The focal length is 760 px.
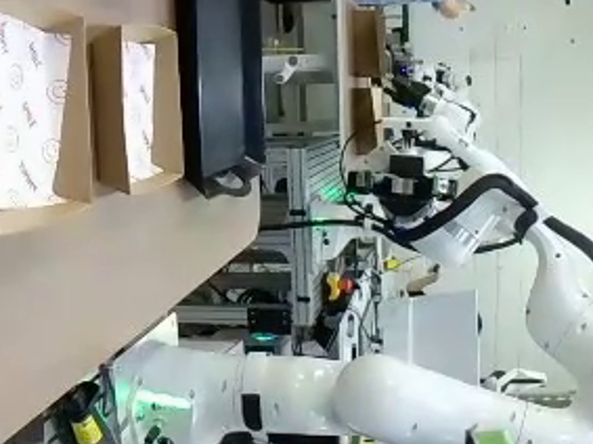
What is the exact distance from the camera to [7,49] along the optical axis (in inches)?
19.18

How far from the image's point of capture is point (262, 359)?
1.069 meters

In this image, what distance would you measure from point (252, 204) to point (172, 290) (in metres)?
0.355

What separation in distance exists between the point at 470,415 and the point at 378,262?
2276 millimetres

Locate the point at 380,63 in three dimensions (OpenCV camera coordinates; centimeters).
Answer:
(30.7, -57.6, 271.7)

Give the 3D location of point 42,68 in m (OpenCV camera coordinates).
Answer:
(-0.186, -0.113, 0.529)

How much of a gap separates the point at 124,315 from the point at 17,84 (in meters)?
0.267

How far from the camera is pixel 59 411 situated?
0.824 m

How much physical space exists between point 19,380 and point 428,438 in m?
0.590

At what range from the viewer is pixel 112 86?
616 millimetres

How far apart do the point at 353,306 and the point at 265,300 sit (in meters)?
0.415

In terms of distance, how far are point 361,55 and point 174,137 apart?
2009 millimetres

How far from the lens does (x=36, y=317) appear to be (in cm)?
53.4

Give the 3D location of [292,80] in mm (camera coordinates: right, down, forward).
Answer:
(-16, -566, 3005)

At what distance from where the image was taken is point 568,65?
181.20 inches

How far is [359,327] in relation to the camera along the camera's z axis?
2890 millimetres

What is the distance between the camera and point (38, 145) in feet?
1.743

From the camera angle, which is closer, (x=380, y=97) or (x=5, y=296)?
(x=5, y=296)

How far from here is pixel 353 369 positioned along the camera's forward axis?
39.36 inches
